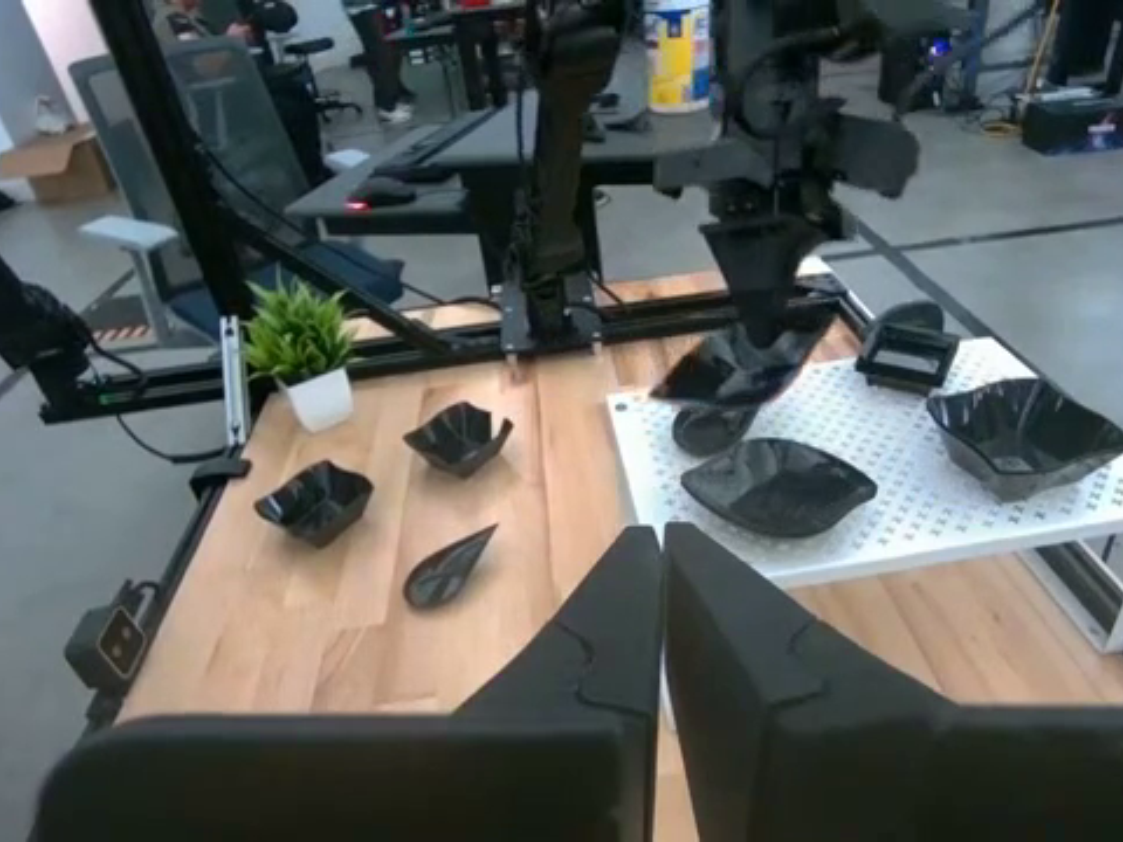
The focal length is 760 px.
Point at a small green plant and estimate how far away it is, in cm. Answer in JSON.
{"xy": [298, 347], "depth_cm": 78.8}
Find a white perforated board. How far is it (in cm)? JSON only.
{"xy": [932, 522], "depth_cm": 44.6}
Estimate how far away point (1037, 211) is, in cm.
326.0
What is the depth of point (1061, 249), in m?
2.93
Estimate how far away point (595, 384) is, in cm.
87.0
